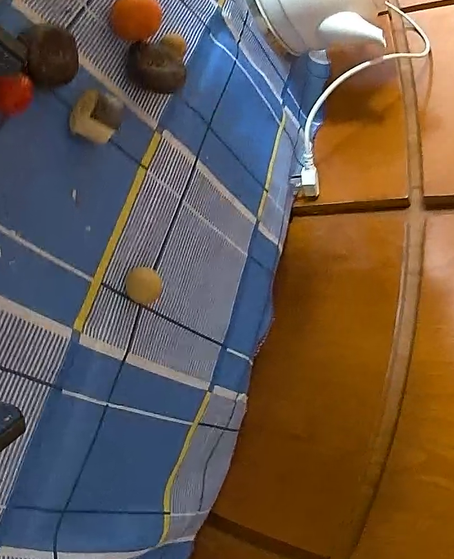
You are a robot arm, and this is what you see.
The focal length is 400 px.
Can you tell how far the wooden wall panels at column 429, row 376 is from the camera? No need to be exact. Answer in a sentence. Along the camera's viewing axis, the wooden wall panels at column 429, row 376 are 13 inches out.
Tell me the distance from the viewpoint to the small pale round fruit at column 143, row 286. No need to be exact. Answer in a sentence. As far as I can tell, the small pale round fruit at column 143, row 286 is 11 inches from the camera.
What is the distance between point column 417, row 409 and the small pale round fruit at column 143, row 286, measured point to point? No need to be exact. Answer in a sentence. A string stretched from point column 417, row 409 to the small pale round fruit at column 143, row 286 would measure 11 inches.
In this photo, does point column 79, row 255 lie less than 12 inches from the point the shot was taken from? yes
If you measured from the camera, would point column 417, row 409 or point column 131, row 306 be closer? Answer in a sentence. Comparing point column 417, row 409 and point column 131, row 306, the smaller distance from the camera belongs to point column 131, row 306.
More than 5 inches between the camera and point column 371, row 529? yes
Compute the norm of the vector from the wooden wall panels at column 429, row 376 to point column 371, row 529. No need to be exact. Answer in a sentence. The 3D distance between the wooden wall panels at column 429, row 376 and point column 371, row 529 comes to 6 inches.
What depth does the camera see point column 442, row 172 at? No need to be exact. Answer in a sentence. Looking through the camera, point column 442, row 172 is about 16 inches away.
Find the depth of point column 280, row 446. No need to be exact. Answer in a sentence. Relative to the camera, point column 280, row 446 sits at a depth of 15 inches.
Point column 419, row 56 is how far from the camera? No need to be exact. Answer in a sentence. The estimated depth of point column 419, row 56 from the camera is 17 inches.
